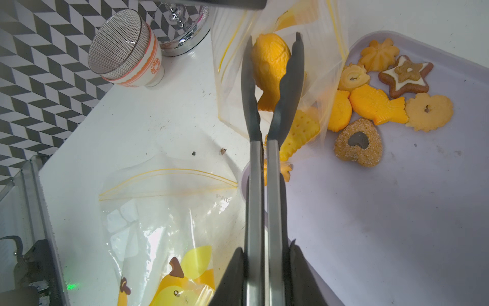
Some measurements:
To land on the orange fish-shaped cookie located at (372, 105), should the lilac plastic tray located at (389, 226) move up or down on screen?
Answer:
up
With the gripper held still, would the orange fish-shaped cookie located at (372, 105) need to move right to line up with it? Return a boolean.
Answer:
false
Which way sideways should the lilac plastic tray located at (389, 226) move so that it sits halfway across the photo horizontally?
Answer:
left
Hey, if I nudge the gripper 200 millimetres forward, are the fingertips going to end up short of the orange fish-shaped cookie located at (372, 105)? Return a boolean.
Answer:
false
